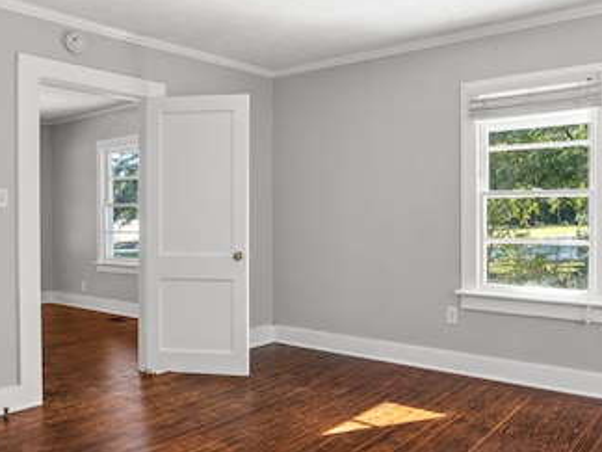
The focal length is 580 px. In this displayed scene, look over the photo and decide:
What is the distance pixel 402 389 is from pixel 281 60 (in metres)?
2.94

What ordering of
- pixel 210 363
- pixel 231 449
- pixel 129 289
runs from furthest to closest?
1. pixel 129 289
2. pixel 210 363
3. pixel 231 449

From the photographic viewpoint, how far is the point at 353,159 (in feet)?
16.0

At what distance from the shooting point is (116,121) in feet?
24.4

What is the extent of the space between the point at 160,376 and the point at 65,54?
2.34 meters

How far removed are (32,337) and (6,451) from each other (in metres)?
0.89

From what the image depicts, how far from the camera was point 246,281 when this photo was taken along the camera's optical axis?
172 inches

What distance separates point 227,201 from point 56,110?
4.26 metres

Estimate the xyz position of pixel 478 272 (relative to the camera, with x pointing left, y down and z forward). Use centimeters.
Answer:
(-132, 34, 415)

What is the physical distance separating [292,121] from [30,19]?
221 centimetres

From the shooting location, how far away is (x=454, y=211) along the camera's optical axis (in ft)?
14.0

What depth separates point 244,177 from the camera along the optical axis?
437 centimetres

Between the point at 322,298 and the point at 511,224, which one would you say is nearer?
the point at 511,224

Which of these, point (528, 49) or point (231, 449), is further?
point (528, 49)

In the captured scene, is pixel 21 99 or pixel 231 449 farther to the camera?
pixel 21 99

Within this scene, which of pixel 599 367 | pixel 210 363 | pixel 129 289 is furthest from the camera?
pixel 129 289

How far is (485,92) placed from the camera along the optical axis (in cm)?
404

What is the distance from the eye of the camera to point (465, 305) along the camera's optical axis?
4184 mm

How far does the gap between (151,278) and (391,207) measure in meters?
1.94

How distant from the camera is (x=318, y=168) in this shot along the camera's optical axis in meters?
5.12

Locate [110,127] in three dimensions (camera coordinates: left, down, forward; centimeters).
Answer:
(233, -123, 753)

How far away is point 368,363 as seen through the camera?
4.60 meters

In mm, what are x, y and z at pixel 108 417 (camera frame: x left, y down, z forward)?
(1109, 1123, 3553)
